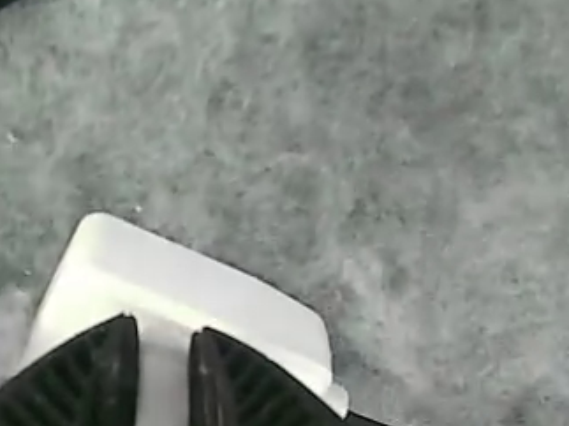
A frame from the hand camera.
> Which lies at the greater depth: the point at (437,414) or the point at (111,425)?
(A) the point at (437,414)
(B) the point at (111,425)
(A) the point at (437,414)
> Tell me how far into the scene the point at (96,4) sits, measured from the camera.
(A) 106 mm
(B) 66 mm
(A) 106 mm
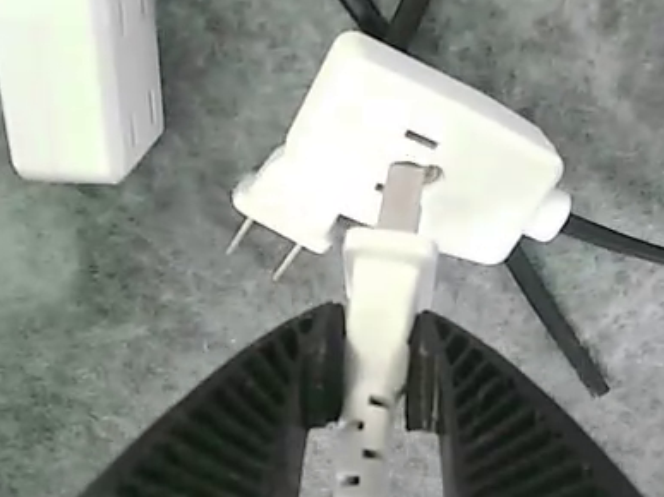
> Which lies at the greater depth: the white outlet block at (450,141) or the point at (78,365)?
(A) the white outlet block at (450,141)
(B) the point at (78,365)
(B) the point at (78,365)
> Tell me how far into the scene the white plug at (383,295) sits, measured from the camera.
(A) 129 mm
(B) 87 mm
(A) 129 mm
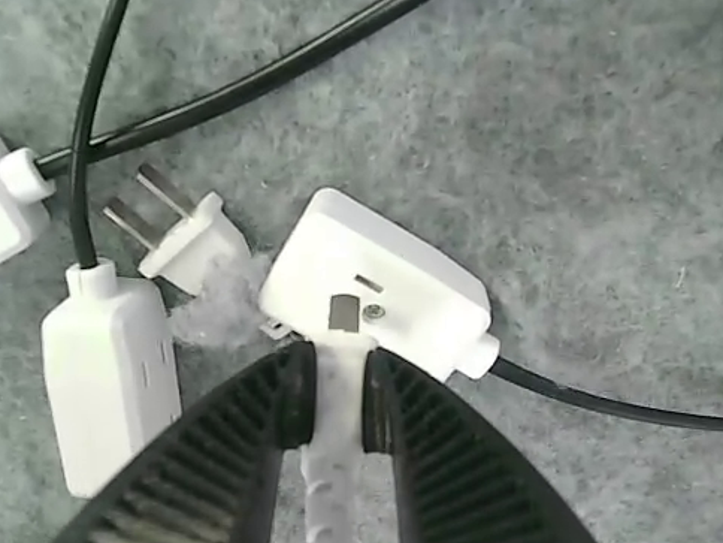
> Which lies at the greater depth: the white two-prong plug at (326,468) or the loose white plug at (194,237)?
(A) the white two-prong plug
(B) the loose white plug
(B) the loose white plug
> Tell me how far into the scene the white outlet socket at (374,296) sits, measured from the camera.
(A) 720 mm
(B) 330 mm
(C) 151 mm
(C) 151 mm
